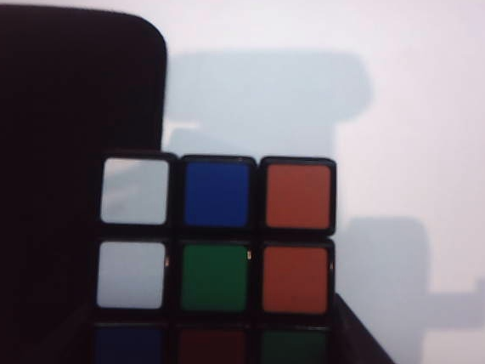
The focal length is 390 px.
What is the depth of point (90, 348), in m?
0.090
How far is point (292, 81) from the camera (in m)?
0.156
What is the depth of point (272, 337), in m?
0.094
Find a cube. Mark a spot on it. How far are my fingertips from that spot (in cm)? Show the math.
Where the fingertips would meet: pixel (219, 309), depth ≈ 9.6 cm
Cube: pixel (215, 258), depth ≈ 9.5 cm
Ahead = object depth − fingertip depth = 9.5 − 9.6 = -0.1 cm
Right of the fingertips ≈ -0.1 cm
Down from the fingertips ≈ -1.3 cm
Straight-line distance = √(ahead² + right² + down²) = √((-0.1)² + (-0.1)² + (-1.3)²) = 1.3 cm
